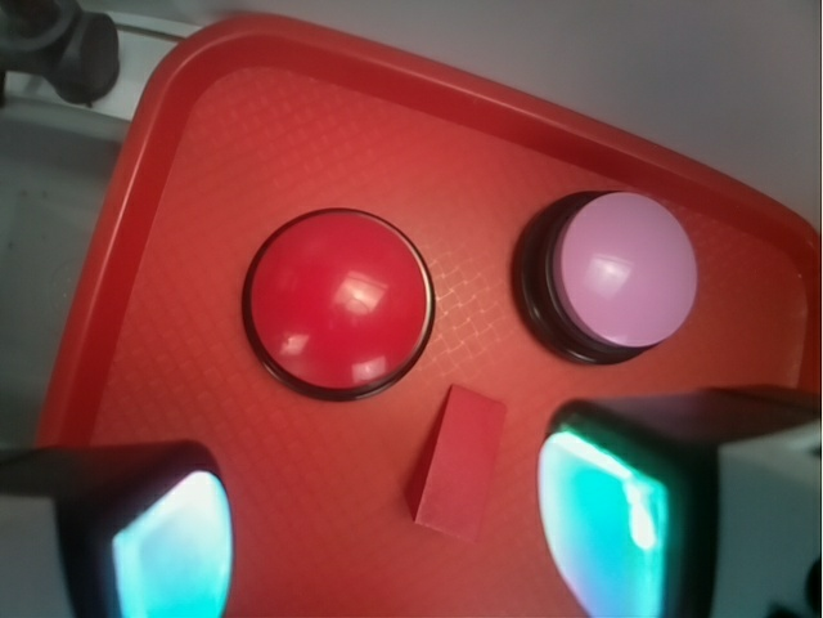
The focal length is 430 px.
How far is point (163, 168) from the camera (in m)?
0.187
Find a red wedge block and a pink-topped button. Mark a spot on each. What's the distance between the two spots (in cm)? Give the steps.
Red wedge block: at (459, 464), depth: about 18.8 cm
Pink-topped button: at (624, 271), depth: about 18.5 cm
Difference in the image plane: about 11.3 cm
Depth difference = 18.8 - 18.5 = 0.3 cm
Distance = sqrt(difference in the image plane^2 + depth difference^2) = sqrt(11.3^2 + 0.3^2) = 11.3 cm
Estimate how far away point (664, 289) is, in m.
0.186
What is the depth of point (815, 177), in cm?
20.8
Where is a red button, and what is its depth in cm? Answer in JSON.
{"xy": [338, 299], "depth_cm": 16.6}
